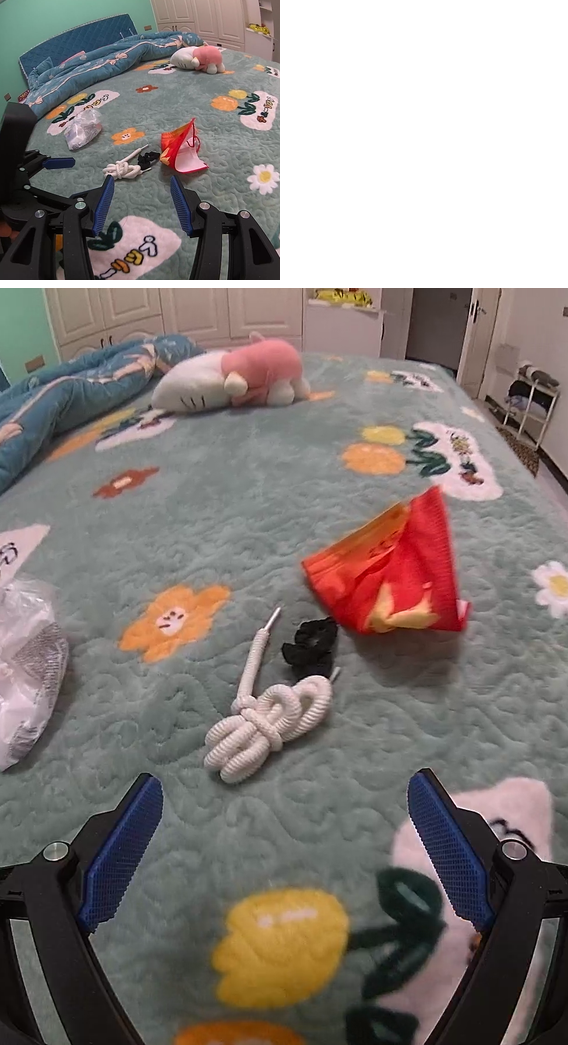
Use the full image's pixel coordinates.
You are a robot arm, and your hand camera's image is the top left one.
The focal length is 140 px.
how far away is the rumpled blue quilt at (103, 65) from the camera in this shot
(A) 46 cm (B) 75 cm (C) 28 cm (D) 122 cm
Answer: B
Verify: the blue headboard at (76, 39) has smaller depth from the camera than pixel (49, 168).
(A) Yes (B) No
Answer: B
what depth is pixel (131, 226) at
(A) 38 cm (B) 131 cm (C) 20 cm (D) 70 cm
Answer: C
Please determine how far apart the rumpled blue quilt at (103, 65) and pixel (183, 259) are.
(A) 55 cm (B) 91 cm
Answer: B
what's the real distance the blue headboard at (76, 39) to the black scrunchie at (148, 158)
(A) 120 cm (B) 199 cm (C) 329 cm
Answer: B
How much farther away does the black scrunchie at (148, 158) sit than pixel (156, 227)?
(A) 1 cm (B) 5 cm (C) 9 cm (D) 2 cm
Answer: C
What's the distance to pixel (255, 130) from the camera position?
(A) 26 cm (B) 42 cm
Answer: A
